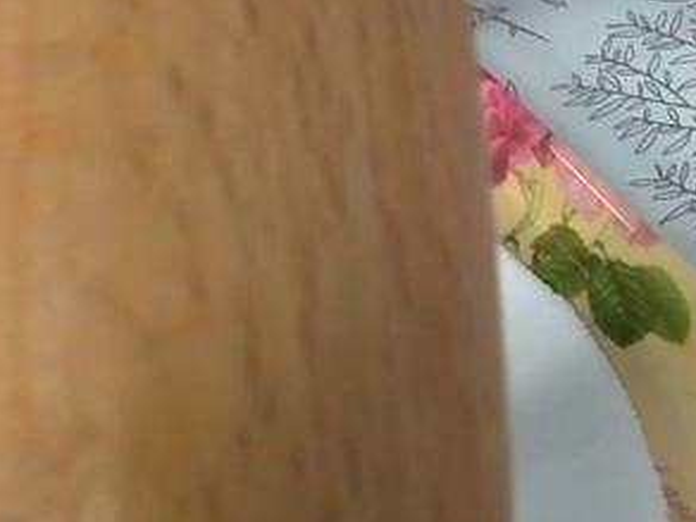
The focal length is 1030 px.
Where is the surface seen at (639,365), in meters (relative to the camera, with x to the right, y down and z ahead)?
(0.054, 0.020, 0.207)

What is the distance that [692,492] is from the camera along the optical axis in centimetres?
19.5

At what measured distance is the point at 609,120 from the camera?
0.24 meters

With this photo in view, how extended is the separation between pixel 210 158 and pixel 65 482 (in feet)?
0.05

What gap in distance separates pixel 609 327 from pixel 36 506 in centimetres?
18.1

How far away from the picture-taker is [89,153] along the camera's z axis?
47 millimetres

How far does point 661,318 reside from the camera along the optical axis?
0.670 ft

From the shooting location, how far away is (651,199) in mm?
226

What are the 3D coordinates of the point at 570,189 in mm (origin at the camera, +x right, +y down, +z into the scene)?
(43, -14, 216)

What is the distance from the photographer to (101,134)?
0.154ft

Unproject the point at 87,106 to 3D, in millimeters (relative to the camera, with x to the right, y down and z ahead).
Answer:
(-12, -7, 47)

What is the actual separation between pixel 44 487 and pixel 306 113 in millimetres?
22

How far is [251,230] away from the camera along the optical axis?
0.05 metres

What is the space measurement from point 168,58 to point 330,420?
19mm

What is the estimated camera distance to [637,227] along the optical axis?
0.21m

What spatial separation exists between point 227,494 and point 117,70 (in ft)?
0.07

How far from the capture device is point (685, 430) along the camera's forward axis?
0.657 feet
